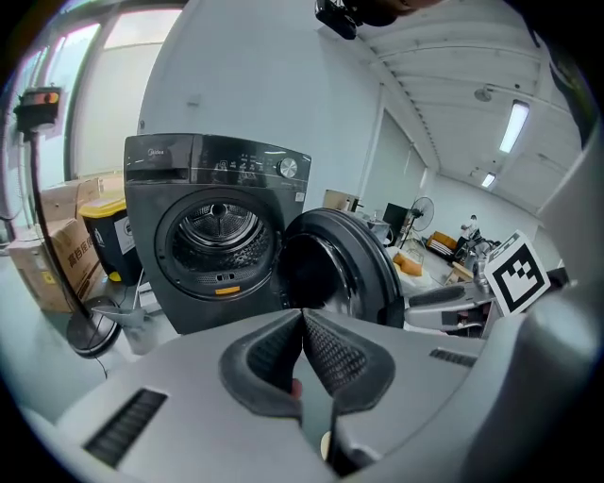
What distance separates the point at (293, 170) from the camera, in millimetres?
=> 470 millimetres.
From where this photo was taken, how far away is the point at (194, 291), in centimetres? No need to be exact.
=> 50 centimetres.
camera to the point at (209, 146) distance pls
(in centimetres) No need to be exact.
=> 32 centimetres.
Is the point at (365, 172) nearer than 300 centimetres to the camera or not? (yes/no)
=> Yes.
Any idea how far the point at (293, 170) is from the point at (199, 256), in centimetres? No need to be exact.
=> 50 centimetres.
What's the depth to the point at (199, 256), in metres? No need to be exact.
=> 0.51 metres.
